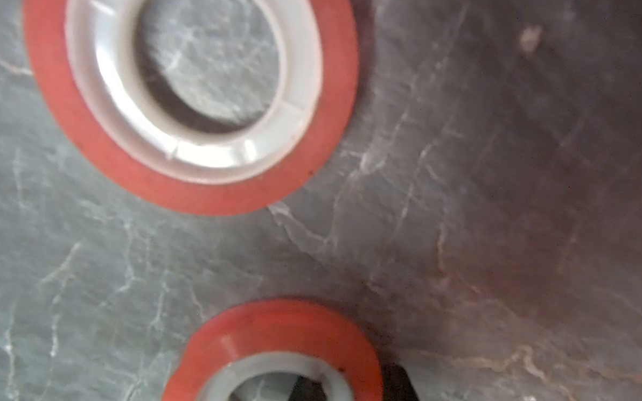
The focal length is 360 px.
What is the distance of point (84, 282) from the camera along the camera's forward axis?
0.279ft

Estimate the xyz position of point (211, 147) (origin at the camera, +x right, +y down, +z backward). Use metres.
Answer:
(-0.020, -0.009, -0.070)

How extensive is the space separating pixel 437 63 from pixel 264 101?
0.034m

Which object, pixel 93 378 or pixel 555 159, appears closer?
pixel 555 159

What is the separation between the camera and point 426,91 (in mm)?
69

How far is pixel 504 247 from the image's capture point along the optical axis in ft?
0.275

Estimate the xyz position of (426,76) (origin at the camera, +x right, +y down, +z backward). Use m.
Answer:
(0.021, -0.023, -0.068)

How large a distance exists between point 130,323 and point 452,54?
0.296ft

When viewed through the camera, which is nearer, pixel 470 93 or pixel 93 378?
pixel 470 93

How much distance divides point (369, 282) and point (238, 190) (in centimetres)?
3.8

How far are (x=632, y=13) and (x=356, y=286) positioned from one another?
7.8 cm

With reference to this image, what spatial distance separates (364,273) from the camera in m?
0.086

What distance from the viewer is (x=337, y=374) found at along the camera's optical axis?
8.9 centimetres

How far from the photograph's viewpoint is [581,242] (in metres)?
0.084

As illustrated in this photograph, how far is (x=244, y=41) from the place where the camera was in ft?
0.218

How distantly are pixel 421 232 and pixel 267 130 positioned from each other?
0.041m

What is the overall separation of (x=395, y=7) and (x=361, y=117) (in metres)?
0.020

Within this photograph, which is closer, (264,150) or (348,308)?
(264,150)

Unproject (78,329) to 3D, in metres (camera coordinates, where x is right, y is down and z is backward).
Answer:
(-0.056, 0.028, -0.090)

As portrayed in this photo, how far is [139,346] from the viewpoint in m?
0.092

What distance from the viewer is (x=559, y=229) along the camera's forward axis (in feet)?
0.270
